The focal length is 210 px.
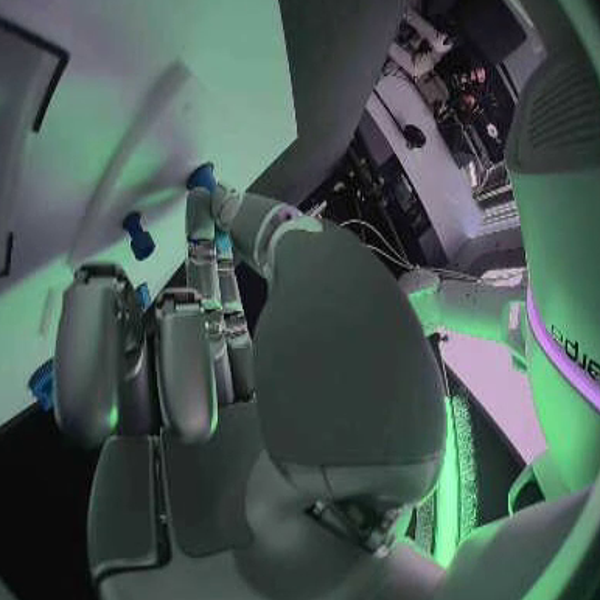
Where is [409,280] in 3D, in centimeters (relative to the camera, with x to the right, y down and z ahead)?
(26.2, -3.2, 46.8)

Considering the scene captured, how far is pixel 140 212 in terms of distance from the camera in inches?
3.74

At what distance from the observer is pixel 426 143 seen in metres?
2.010

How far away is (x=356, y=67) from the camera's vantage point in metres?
0.161

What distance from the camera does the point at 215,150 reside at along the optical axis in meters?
0.114

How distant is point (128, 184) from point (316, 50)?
140mm

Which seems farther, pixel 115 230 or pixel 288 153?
pixel 288 153

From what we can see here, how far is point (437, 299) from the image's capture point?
424mm

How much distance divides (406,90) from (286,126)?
2.748m

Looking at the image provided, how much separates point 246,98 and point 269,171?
0.444 ft

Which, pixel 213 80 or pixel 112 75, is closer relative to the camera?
pixel 112 75

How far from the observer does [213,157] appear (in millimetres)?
119

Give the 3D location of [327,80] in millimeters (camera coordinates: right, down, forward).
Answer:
(31, -157, 147)

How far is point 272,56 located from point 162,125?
0.230ft

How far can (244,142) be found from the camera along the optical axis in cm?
13.6

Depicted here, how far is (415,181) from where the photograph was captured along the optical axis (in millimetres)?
2318

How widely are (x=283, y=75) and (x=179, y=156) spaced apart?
0.265 ft

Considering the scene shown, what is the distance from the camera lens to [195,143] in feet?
0.306

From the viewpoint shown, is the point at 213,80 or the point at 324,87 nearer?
the point at 213,80

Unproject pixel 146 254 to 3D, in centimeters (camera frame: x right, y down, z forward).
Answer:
(-8.4, -1.9, 9.4)

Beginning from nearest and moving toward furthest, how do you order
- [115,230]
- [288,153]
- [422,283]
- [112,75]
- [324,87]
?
1. [112,75]
2. [115,230]
3. [324,87]
4. [288,153]
5. [422,283]

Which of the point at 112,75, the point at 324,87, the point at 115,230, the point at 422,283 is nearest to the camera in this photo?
the point at 112,75

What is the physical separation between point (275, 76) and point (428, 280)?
46.7cm
